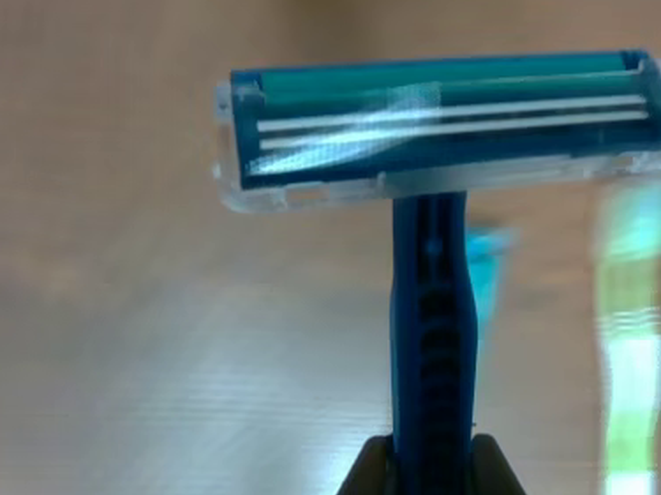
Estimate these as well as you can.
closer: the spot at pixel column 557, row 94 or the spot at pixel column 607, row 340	the spot at pixel column 557, row 94
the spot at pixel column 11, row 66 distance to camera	25.2 centimeters
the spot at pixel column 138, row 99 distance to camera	25.5 centimeters
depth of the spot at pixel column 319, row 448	27.1 centimeters
